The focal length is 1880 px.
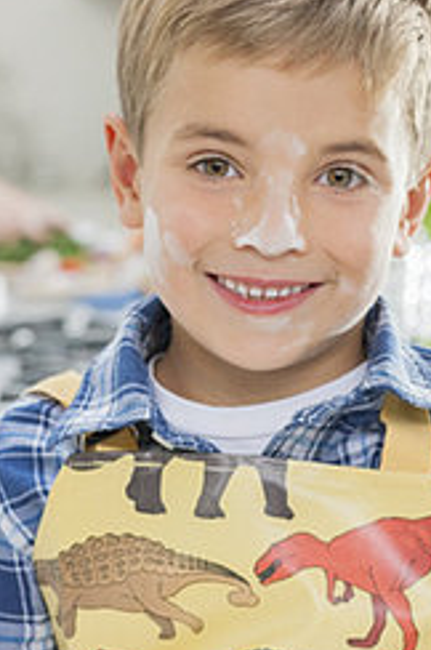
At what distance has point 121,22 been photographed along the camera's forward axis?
3.54 feet

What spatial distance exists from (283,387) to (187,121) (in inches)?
6.5

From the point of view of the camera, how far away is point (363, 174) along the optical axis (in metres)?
1.01

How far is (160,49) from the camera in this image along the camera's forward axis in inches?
40.3

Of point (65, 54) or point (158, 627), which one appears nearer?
point (158, 627)

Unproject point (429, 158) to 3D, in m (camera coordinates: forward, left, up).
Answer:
(1.09, -0.12, 0.09)

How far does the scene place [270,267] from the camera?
1.00 meters

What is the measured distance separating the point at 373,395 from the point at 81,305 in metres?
1.57

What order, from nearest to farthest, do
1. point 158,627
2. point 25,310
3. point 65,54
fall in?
point 158,627, point 25,310, point 65,54

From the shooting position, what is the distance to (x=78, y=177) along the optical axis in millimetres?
4900

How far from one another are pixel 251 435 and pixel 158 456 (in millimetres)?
60

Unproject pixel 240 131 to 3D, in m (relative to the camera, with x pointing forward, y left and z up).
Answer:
(0.99, -0.01, 0.10)

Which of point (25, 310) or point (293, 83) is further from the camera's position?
point (25, 310)

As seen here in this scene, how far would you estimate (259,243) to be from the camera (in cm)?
99

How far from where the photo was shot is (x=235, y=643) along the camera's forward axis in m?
0.97

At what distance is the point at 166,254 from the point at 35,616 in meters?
0.21

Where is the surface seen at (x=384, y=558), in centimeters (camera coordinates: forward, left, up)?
(98, -9, -12)

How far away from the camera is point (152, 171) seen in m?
1.04

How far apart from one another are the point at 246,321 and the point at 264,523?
112mm

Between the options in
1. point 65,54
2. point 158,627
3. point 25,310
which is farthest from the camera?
point 65,54

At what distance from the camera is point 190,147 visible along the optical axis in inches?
39.8

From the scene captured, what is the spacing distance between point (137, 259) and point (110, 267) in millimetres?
153
